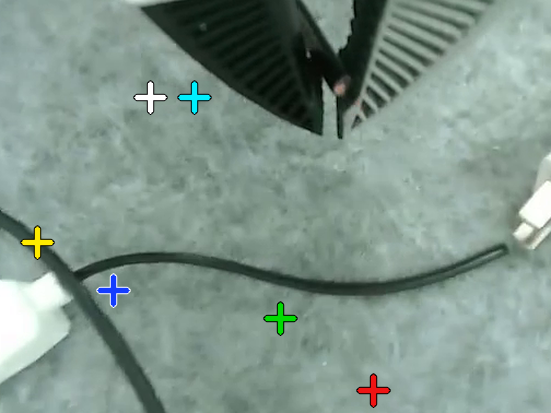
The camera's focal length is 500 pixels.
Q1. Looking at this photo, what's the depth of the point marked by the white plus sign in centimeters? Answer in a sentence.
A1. Seen from the camera, the point marked by the white plus sign lies at a depth of 14.0 cm.

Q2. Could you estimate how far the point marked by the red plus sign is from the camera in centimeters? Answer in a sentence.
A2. The depth of the point marked by the red plus sign is 11.0 cm.

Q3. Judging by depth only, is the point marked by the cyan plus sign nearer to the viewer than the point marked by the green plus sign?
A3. no

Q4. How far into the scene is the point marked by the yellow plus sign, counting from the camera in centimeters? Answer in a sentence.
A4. The range from the camera to the point marked by the yellow plus sign is 12.9 cm.

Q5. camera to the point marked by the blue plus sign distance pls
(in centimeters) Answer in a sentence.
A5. The point marked by the blue plus sign has a depth from the camera of 12.3 cm.

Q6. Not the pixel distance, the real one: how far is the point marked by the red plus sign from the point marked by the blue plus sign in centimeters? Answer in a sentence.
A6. The direct distance between the point marked by the red plus sign and the point marked by the blue plus sign works out to 6.6 cm.

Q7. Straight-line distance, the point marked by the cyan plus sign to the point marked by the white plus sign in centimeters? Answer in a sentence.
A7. The vector from the point marked by the cyan plus sign to the point marked by the white plus sign has a length of 1.2 cm.

